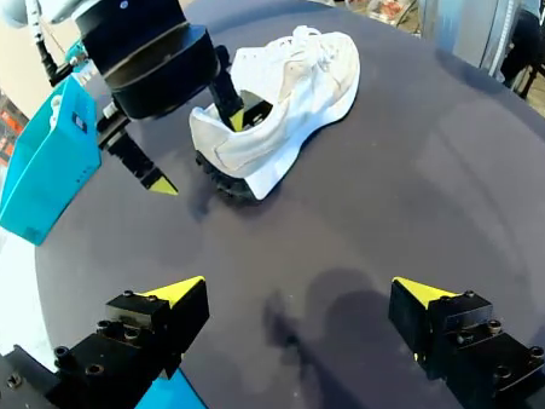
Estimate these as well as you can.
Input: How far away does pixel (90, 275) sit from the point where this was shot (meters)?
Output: It's about 0.342 m away.
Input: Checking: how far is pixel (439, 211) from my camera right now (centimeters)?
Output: 23.7 cm or so.
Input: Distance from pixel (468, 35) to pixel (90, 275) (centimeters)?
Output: That's roughly 104.9 cm.
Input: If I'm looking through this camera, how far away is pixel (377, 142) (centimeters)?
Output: Roughly 29.3 cm.
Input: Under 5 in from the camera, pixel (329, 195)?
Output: no
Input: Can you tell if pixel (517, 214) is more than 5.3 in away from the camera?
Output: yes
